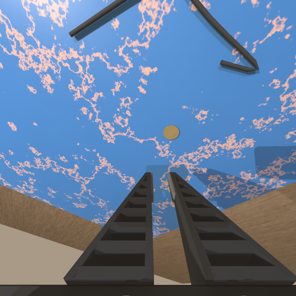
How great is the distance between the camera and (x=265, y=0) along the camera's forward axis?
0.284 feet

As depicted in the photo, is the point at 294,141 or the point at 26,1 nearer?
the point at 26,1

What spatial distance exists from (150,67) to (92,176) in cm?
20.0

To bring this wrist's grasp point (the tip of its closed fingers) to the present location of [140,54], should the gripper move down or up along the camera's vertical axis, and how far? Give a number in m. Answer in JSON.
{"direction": "up", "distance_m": 0.113}

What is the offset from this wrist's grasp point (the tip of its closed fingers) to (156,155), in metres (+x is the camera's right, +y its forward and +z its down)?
(0.002, 0.068, -0.015)

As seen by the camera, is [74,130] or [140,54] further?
[74,130]

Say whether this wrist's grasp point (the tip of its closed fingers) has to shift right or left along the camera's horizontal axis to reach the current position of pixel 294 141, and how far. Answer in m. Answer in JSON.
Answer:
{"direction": "right", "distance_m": 0.163}

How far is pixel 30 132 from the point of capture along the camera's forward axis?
0.589ft

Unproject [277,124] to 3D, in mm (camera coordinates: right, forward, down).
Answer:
(145, 134, -26)

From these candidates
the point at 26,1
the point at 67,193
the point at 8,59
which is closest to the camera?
the point at 26,1

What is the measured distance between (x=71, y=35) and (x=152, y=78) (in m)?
0.080

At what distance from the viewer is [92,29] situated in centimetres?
10.6

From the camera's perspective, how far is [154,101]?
0.134 meters

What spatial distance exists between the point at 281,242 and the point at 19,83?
2929 mm

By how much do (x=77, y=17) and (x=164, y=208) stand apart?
0.304 meters

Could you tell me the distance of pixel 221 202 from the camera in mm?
224

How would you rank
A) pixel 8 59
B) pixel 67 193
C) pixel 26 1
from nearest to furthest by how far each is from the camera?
pixel 26 1, pixel 8 59, pixel 67 193

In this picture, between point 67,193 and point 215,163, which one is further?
point 67,193

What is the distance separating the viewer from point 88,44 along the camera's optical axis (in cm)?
11.2

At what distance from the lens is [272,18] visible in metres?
0.091

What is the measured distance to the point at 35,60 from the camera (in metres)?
0.125

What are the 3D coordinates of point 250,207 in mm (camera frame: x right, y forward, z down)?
(1130, 1322, 657)

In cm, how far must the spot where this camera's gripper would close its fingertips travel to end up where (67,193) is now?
25.8

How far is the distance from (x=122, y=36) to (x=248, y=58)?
110 mm

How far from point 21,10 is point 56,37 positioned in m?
0.031

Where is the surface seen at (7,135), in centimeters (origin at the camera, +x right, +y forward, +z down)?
(-22.1, 18.8, -2.0)

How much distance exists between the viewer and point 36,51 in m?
0.120
